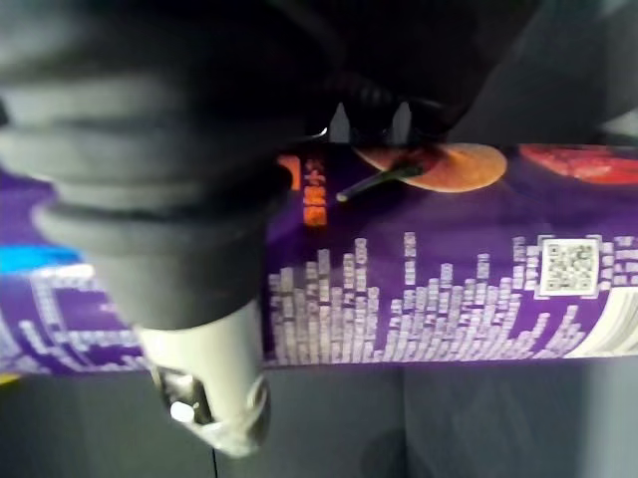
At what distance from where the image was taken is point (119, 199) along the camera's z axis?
4.7 centimetres

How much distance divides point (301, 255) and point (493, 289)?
4.8 cm

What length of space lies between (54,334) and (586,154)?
0.150m

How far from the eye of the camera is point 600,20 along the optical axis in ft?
0.403

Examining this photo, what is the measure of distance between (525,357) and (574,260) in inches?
1.11

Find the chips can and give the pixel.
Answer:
(428, 279)

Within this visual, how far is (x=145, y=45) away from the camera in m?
0.037

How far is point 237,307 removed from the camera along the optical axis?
0.202ft

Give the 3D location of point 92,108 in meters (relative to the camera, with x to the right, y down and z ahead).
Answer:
(-0.029, -0.019, 0.040)

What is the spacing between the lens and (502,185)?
0.077 meters

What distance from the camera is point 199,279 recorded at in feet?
0.177

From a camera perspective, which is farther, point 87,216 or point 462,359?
point 462,359

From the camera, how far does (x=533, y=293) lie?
7.4 centimetres

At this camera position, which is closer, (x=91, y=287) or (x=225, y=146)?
(x=225, y=146)

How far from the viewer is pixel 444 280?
0.073 meters

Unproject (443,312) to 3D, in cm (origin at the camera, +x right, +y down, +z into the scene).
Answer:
(3.3, 1.5, 7.4)

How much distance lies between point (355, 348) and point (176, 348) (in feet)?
0.138

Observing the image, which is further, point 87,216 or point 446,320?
point 446,320
